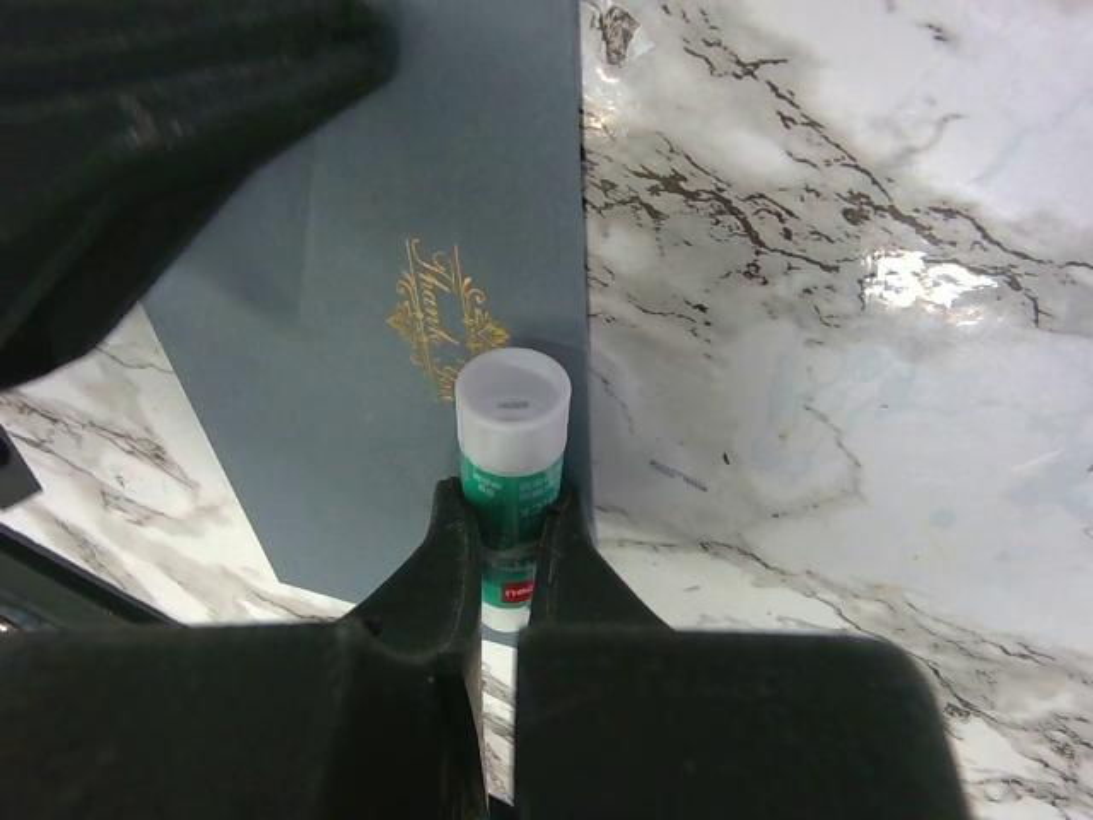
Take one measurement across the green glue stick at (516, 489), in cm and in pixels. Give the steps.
Physical span ~ 1.8 cm
Opposite edges: (463, 489), (559, 489)
Span in pixels = 559 - 463 = 96 px
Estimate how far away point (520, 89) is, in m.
0.099
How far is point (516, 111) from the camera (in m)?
0.101
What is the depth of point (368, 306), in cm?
13.4
